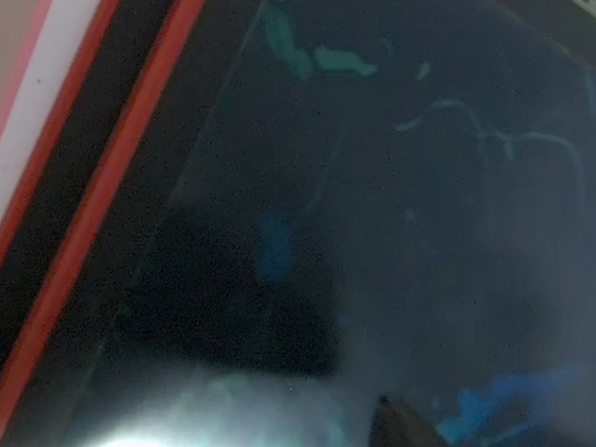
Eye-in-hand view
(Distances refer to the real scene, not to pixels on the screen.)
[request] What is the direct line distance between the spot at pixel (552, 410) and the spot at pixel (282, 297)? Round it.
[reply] The distance is about 7 centimeters.
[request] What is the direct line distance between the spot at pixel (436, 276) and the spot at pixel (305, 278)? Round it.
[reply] The distance is about 3 centimeters.
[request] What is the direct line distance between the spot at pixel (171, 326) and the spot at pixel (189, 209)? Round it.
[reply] The distance is about 2 centimeters.
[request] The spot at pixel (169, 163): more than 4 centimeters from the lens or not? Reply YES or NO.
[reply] YES.
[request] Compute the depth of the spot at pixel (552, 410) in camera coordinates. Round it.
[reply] I'd say 14 centimeters.
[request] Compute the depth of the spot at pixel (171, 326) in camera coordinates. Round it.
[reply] About 10 centimeters from the camera.
